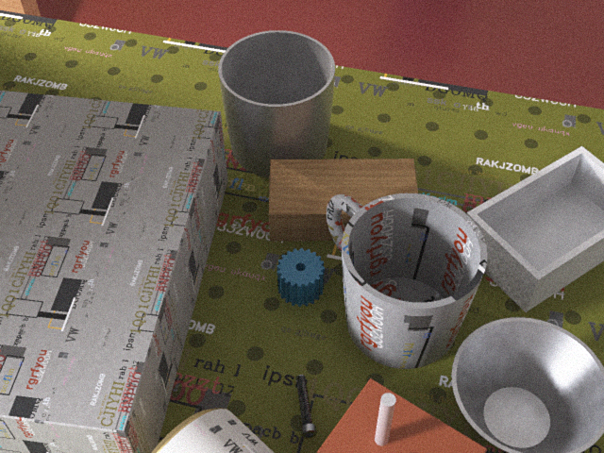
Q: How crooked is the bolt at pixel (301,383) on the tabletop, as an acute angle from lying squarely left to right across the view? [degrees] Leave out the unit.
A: 82
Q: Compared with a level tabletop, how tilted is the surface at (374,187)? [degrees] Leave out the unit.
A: 0
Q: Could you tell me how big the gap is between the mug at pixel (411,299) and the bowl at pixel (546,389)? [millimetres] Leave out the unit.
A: 11
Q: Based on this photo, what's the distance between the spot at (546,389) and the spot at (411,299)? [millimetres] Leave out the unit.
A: 100
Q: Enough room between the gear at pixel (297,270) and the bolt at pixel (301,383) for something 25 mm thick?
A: yes
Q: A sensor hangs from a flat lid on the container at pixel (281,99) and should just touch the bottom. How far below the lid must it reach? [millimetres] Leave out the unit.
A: 70
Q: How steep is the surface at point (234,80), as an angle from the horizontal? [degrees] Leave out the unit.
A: 87
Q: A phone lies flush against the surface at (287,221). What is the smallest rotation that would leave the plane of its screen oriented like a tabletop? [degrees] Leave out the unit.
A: 90
